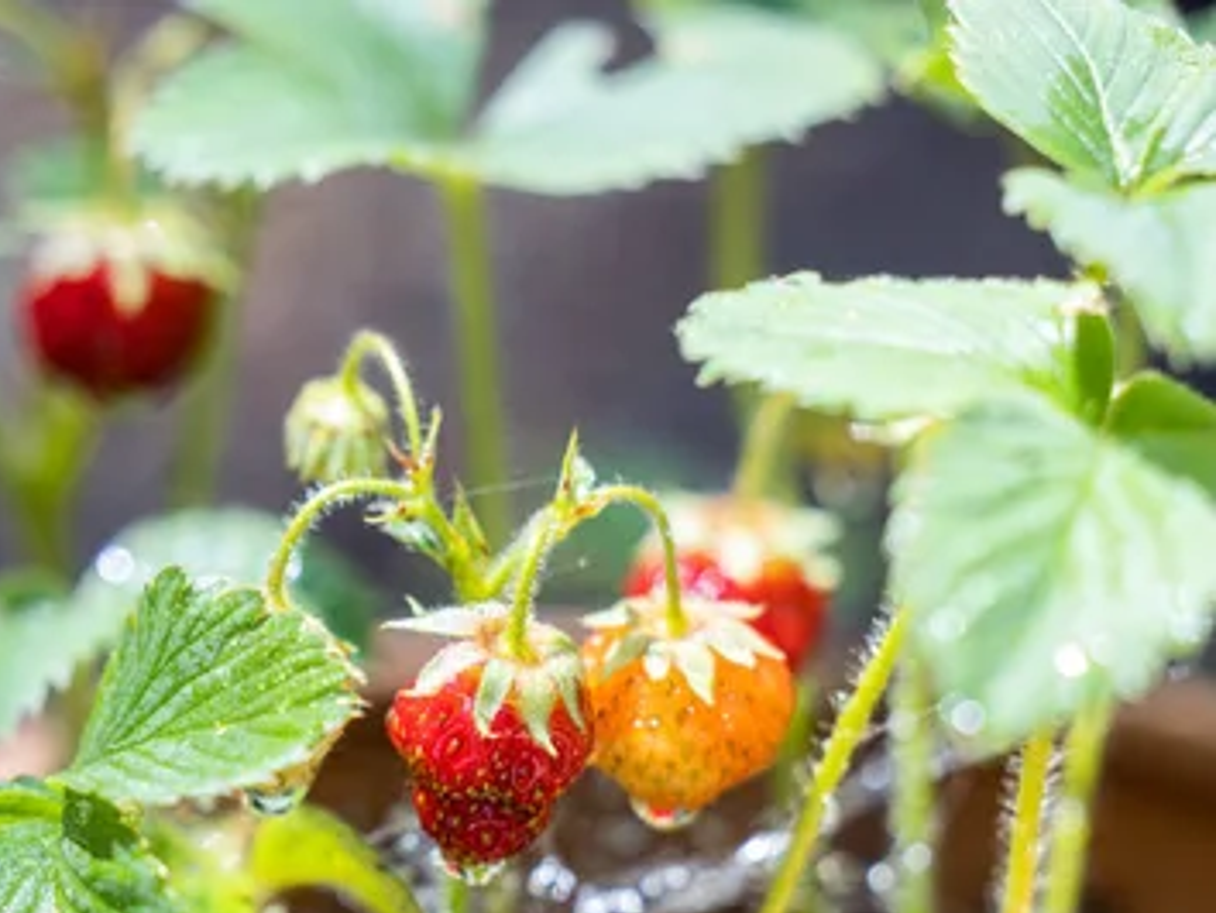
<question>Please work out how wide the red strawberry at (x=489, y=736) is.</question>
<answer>About 0.018 metres.</answer>
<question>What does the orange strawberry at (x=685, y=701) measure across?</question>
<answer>About 0.019 metres.</answer>
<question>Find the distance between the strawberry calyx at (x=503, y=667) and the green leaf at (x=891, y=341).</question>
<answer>About 0.045 metres.</answer>
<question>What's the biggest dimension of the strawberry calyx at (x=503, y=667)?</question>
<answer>About 0.019 metres.</answer>
